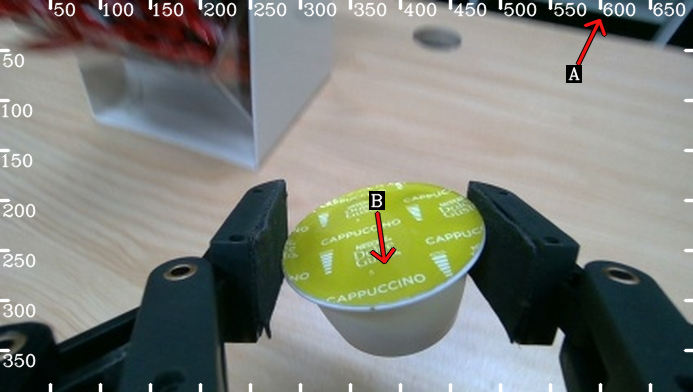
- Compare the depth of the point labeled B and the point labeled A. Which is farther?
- The point labeled A
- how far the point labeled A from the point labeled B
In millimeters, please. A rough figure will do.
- 2124 millimetres
